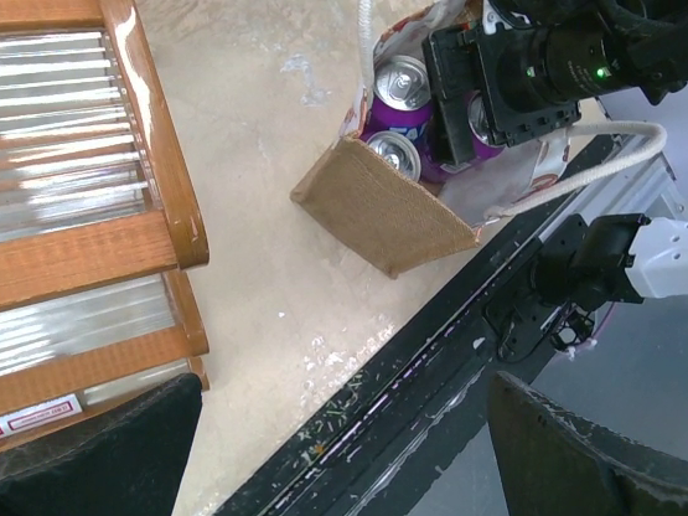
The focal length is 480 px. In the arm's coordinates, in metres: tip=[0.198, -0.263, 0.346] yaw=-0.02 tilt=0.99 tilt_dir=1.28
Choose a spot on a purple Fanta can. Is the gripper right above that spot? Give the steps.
Purple Fanta can: pixel (401, 106)
Where the gripper would land: (223, 361)
Offset right in the picture ≈ 0.121 m
Offset up in the picture ≈ 0.213 m
Picture right, in the arm's axes = (cos(yaw), sin(yaw)) = (cos(-0.02), sin(-0.02)) = (1.000, -0.020)
Picture up, in the arm's axes = (-sin(yaw), cos(yaw)) = (0.020, 1.000)
Move = offset right × picture right + offset up × picture up = 0.121 × (1.000, -0.020) + 0.213 × (0.020, 1.000) = (0.125, 0.211) m
Goal = tip + move = (0.198, -0.263) + (0.125, 0.211) = (0.323, -0.052) m
Distance to move = √(0.125² + 0.211²) = 0.245 m
Lined up (within 0.02 m)? 0.245 ≥ 0.02, so no
